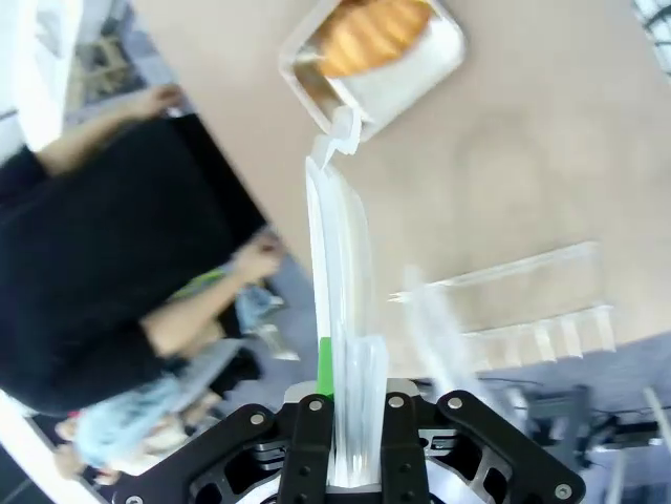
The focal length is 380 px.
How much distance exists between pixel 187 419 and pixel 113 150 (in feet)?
8.061

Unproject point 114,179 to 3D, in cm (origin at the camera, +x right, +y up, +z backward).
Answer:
(-40.1, 13.8, -60.1)

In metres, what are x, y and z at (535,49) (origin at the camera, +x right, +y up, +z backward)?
(0.191, 0.196, -0.291)

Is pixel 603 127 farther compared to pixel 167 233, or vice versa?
pixel 167 233

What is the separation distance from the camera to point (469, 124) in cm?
37.0

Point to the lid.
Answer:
(339,273)

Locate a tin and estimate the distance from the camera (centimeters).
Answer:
(419, 72), 36.9 centimeters

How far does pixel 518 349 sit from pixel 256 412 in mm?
475

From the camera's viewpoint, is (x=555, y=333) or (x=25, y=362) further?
(x=25, y=362)

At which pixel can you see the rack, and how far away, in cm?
[525, 305], 44.0 cm

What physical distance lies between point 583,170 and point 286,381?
2803 millimetres

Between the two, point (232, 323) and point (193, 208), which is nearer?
point (193, 208)

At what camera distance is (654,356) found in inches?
44.08

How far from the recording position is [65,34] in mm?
721

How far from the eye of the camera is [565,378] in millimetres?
1439

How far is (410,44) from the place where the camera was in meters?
0.336

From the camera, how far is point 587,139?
0.999ft

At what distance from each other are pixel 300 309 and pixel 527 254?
1876 mm

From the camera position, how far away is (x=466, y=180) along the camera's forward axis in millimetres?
406

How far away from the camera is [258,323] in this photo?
101.09 inches
